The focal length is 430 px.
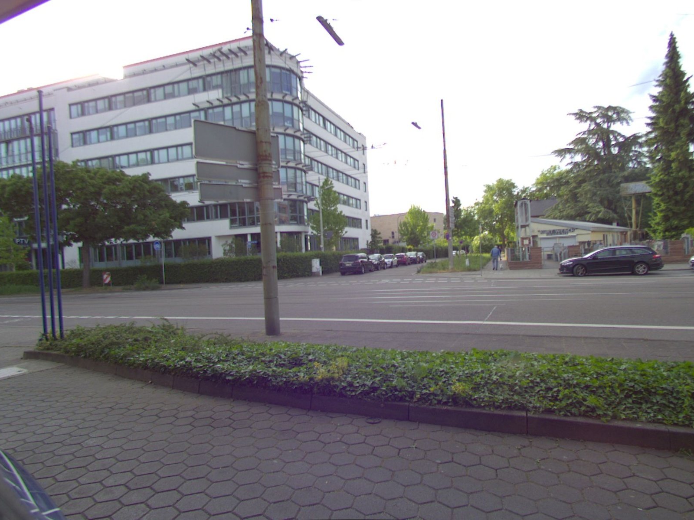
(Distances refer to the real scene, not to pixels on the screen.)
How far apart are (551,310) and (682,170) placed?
1431 inches

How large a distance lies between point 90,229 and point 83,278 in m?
4.24

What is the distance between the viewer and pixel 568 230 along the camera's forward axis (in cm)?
4065

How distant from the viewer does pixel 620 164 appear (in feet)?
245

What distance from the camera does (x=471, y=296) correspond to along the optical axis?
15288mm

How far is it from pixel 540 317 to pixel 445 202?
20793mm

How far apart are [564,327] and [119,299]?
2420 centimetres

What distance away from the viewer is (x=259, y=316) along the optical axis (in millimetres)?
13556

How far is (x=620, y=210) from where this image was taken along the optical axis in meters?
65.2

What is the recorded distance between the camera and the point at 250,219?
49230mm

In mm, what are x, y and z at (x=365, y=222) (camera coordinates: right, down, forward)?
(3212, -6149, 73020)

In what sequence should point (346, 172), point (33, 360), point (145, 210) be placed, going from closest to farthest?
point (33, 360)
point (145, 210)
point (346, 172)

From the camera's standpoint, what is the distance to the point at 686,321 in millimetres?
8732

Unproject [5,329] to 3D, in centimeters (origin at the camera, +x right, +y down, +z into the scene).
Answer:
(-1138, 224, 1475)

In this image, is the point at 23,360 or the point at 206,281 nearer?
the point at 23,360

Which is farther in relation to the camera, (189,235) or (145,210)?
(189,235)

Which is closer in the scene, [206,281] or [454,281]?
[454,281]

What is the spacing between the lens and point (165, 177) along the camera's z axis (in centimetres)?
4476

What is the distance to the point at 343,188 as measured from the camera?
63.3m

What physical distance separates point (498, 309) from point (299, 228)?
3214 centimetres

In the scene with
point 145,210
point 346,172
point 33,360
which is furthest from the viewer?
point 346,172

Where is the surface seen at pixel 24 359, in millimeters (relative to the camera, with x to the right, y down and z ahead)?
(-5857, 1761, 8050)

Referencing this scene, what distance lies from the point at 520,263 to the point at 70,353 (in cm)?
2629
